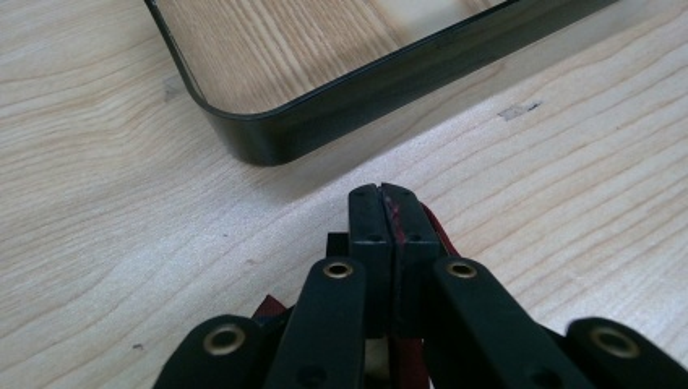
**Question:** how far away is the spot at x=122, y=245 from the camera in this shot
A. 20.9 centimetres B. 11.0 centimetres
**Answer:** B

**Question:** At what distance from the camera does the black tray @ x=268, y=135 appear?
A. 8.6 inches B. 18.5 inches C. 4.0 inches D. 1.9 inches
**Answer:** C

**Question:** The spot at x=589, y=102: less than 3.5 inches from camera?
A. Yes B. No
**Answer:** B

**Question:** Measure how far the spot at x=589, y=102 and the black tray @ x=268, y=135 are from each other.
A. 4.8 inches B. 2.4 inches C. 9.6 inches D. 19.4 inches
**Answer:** A

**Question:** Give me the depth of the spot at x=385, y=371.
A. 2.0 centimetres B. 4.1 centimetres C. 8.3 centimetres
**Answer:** C

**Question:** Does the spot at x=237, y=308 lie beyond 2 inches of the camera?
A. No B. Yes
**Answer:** B

